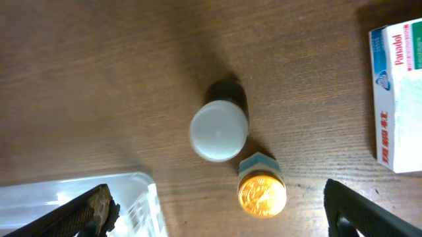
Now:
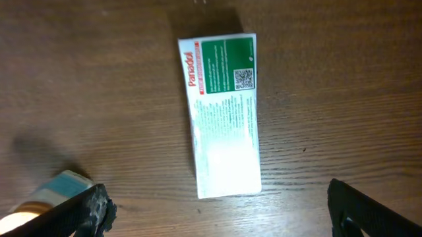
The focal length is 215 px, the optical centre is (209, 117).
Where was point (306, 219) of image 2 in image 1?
out of view
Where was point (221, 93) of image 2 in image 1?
out of view
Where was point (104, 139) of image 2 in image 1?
[291, 124]
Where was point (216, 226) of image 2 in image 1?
[393, 208]
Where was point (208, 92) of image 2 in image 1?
[416, 68]
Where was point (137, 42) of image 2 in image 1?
[326, 37]
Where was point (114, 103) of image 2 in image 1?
[302, 91]
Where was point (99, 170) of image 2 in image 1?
[283, 152]
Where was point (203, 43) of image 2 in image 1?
[414, 24]
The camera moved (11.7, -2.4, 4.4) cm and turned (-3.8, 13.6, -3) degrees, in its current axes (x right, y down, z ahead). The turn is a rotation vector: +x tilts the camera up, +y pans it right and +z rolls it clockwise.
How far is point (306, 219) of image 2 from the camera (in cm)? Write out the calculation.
In image 1: out of view, so can't triangulate
Depth by eye ≈ 21.5 cm
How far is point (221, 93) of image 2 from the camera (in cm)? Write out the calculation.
In image 1: out of view, so can't triangulate
Depth by eye ≈ 14.6 cm
